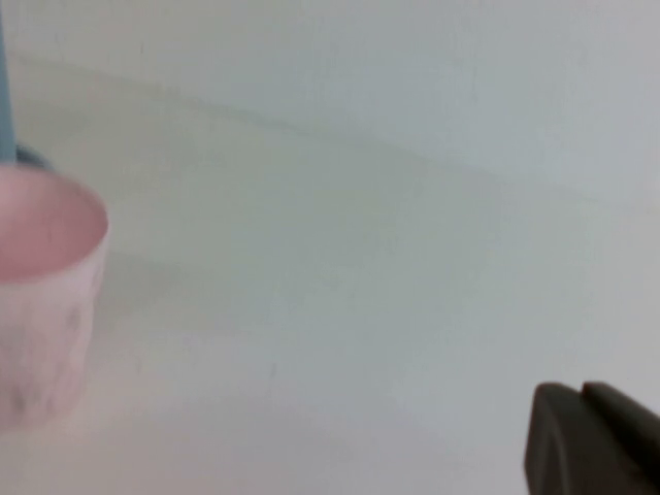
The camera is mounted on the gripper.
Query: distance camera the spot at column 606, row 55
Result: Around 55.7 centimeters.
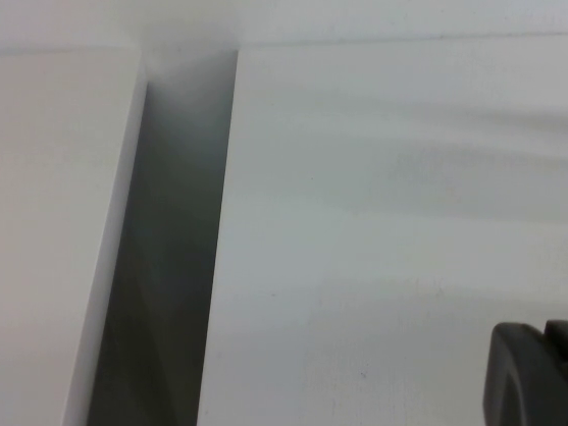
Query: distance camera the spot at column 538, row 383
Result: Around 8.7 centimeters.
